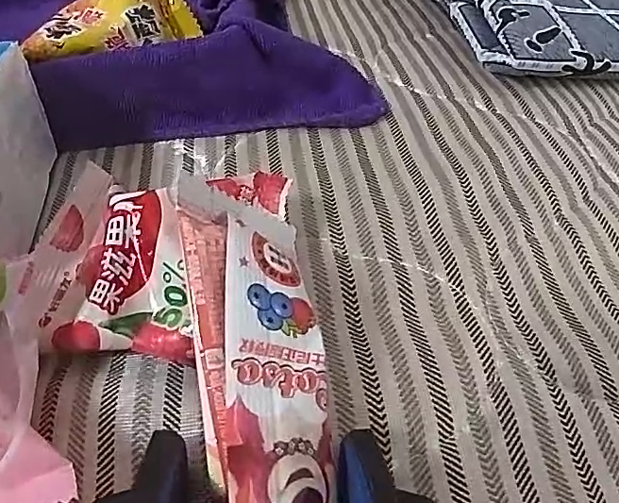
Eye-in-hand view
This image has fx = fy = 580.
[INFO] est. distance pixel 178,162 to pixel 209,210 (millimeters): 88
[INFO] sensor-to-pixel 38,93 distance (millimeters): 195
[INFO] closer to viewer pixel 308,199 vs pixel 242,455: pixel 242,455
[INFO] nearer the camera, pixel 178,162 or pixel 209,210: pixel 209,210
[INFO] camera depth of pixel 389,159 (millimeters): 207
